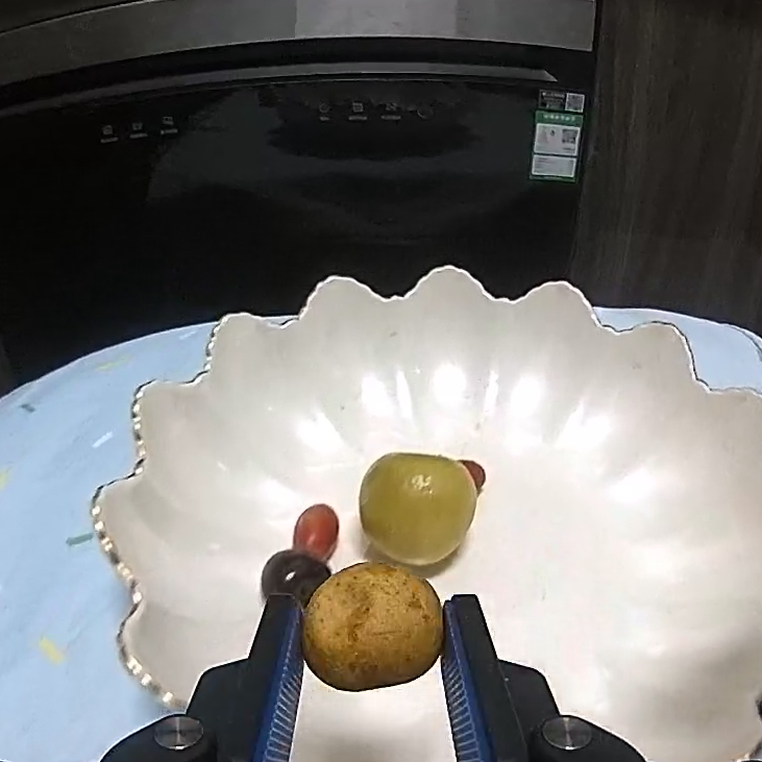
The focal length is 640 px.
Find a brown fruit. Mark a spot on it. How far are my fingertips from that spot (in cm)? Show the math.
Where the fingertips would meet: pixel (369, 617), depth ≈ 13.1 cm
Brown fruit: pixel (375, 618), depth ≈ 10.5 cm
Forward = object depth − fingertip depth = 10.5 − 13.1 = -2.6 cm
Right of the fingertips ≈ 0.1 cm
Down from the fingertips ≈ -0.7 cm
Total distance = √(forward² + right² + down²) = √((-2.6)² + 0.1² + (-0.7)²) = 2.7 cm
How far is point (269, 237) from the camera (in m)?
0.544
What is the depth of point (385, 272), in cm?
57.5
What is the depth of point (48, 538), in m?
0.276
